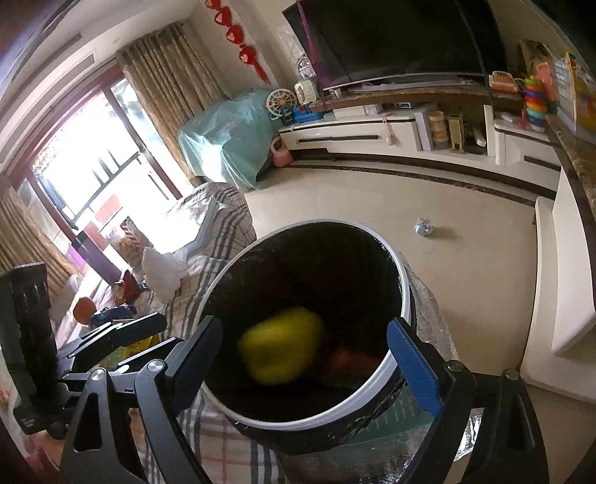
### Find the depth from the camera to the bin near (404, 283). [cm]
14.6 centimeters

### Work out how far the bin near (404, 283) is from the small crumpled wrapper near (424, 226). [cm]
74.9 centimeters

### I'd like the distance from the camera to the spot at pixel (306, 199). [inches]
52.8 inches

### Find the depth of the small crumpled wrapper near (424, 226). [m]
0.775 meters

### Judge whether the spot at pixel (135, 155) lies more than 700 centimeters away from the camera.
Nope

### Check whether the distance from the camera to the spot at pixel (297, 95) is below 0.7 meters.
Nope

